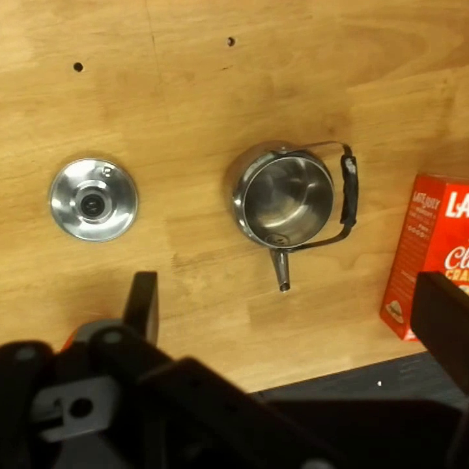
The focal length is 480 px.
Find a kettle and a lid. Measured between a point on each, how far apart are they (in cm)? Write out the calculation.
Kettle: at (278, 180), depth ≈ 55.0 cm
Lid: at (93, 196), depth ≈ 50.9 cm
Offset across the image ≈ 20.5 cm
Depth offset = 55.0 − 50.9 = 4.1 cm
Straight-line distance = √(offset across the image² + depth offset²) = √(20.5² + 4.1²) = 20.9 cm
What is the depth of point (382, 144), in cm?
55.3
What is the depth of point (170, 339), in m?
0.610
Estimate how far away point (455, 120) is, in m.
0.553
